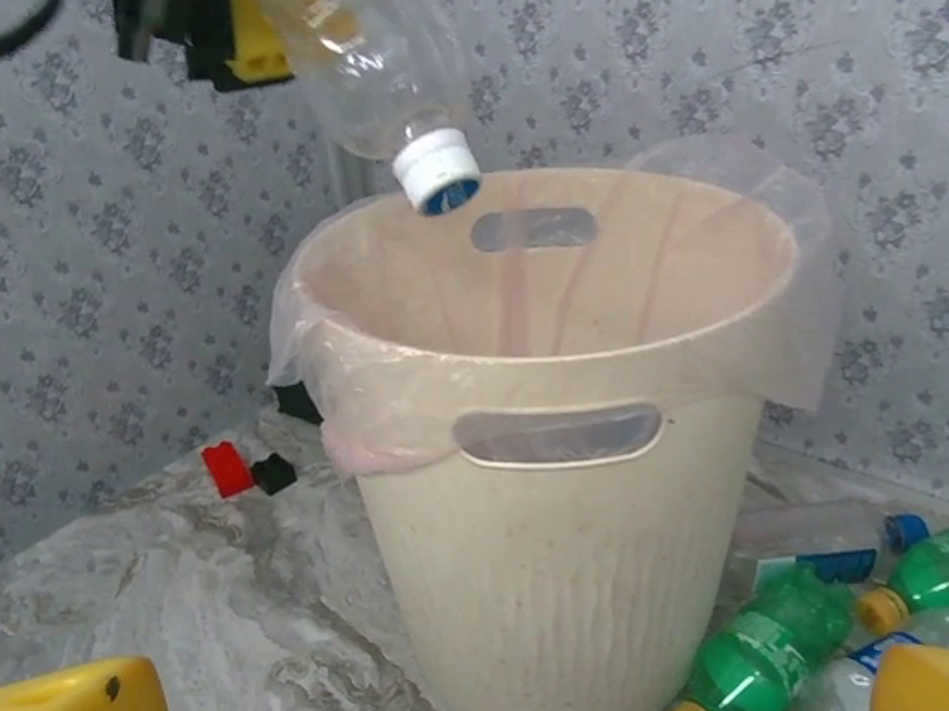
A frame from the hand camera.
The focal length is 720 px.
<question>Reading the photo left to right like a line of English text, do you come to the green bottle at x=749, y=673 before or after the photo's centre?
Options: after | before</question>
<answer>after</answer>
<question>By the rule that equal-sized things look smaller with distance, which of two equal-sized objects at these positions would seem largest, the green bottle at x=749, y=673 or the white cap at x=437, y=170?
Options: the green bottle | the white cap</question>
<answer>the white cap</answer>
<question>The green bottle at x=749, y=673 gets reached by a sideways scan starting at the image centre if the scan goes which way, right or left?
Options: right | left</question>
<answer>right</answer>
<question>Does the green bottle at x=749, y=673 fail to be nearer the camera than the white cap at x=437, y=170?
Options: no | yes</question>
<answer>yes</answer>
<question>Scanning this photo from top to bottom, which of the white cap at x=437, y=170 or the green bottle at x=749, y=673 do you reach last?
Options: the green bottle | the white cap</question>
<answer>the green bottle</answer>
